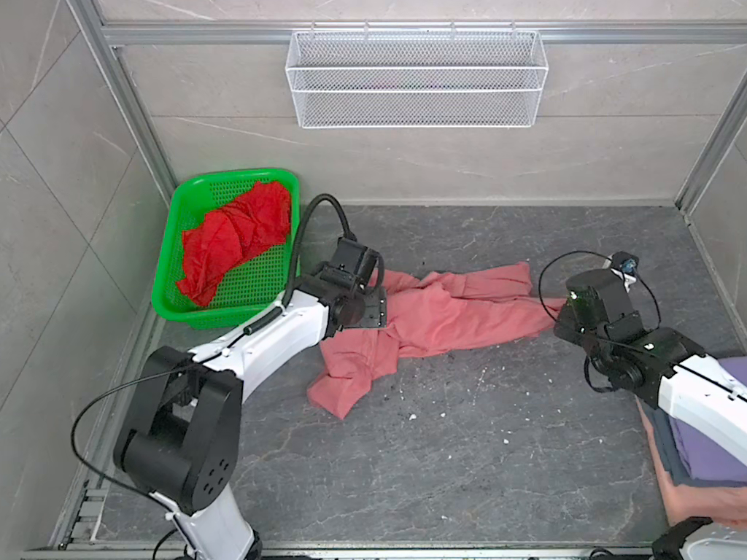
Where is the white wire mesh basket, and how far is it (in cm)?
(333, 85), 89.8 cm
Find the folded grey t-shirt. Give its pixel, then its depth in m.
(678, 472), 0.802 m
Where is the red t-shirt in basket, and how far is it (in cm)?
(264, 214), 114.7 cm
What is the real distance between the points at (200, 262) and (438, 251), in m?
0.48
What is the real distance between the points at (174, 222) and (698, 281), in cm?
108.6
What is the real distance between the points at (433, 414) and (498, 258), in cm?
37.5
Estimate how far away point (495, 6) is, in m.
0.91
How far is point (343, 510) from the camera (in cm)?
81.8
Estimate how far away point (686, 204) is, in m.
1.25
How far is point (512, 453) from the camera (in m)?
0.87
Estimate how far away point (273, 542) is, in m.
0.80
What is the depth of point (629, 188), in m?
1.24
